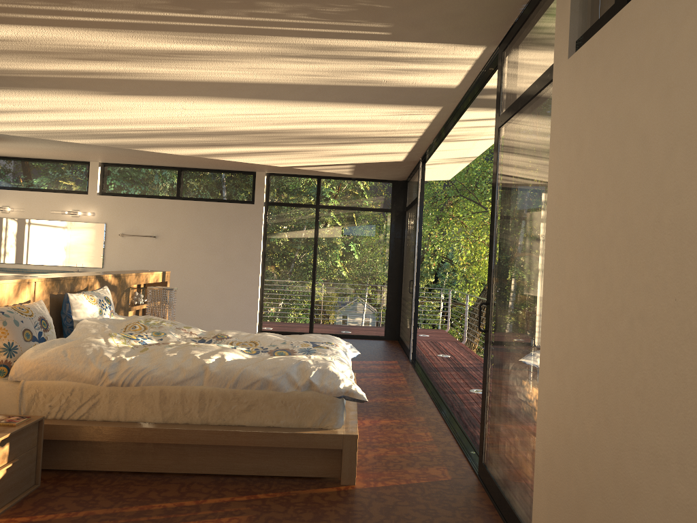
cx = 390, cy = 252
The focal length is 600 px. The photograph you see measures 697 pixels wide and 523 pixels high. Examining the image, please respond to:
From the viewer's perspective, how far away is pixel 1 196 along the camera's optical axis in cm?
888

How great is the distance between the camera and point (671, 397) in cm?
140

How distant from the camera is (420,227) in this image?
757cm

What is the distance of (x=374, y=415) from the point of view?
468 cm

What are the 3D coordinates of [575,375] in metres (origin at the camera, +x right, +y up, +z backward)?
(0.61, -0.41, -1.99)

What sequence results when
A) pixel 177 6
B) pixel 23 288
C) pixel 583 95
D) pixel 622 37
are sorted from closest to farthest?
pixel 622 37 → pixel 583 95 → pixel 177 6 → pixel 23 288

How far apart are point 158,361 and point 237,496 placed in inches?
34.9

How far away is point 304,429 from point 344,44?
2078mm

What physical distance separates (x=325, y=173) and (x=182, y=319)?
10.2 ft

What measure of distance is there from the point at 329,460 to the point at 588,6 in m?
2.53

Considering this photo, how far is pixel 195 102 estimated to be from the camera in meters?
3.99

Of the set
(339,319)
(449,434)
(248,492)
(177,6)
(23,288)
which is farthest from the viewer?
(339,319)

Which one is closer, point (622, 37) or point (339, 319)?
point (622, 37)

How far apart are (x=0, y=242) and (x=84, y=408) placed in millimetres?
7058

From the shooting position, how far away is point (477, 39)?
333cm

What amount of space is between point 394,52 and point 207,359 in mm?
2031

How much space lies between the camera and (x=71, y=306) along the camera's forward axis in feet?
13.5

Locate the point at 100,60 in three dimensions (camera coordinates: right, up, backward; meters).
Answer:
(-1.48, 0.98, -3.07)

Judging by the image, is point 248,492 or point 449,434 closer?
point 248,492

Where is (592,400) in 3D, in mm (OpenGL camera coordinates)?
(618, -452, -1842)

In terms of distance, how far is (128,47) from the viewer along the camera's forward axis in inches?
116

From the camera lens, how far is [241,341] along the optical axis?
14.0ft

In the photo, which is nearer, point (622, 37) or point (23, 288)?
point (622, 37)
